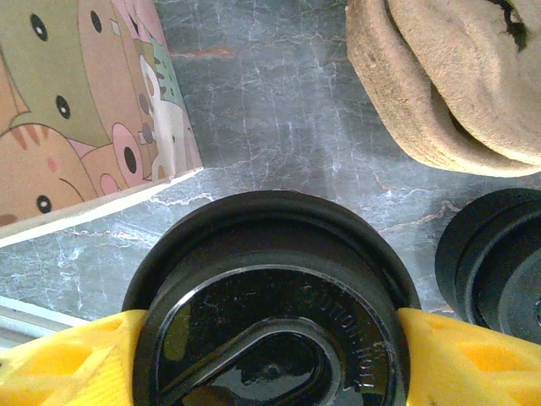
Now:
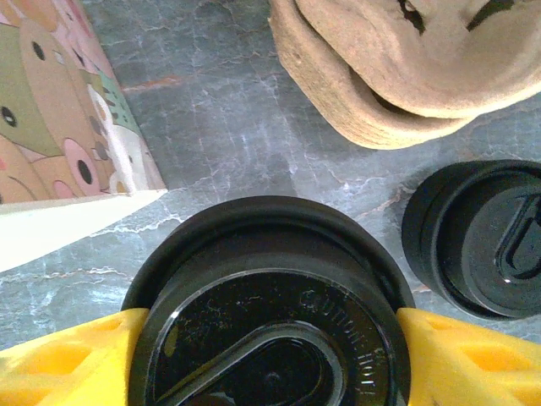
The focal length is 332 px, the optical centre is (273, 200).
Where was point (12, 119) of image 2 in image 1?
[65, 110]
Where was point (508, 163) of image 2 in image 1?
out of view
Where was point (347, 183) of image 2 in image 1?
[390, 191]
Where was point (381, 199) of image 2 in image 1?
[423, 212]
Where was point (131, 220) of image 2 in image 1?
[163, 192]
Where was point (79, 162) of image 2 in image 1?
[126, 149]
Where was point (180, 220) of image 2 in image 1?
[211, 199]
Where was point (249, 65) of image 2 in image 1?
[309, 47]
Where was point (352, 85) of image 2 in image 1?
[430, 105]
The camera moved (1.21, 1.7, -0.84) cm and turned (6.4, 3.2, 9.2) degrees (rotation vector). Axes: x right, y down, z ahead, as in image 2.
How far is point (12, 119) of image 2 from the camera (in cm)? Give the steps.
Match in image 1: (65, 110)
Lens distortion: small
With the camera's turn undone = (65, 110) rotated by (-6.4, -3.2, -9.2) degrees = (33, 182)
Shift in y = 182 − 119 = 63 px
Pixels from centre = 182 − 200 = -18 px
Depth = (focal length × move down − pixels from centre × move ahead) ÷ shift = (332 × 1.7 − (-18) × (-0.84)) ÷ 63 = (564.4 − 15.12) ÷ 63 = 549.28 ÷ 63 = 8.7 cm
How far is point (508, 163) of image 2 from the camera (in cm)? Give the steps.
Match in image 1: out of view, so can't triangulate
Depth ≈ 17.2 cm
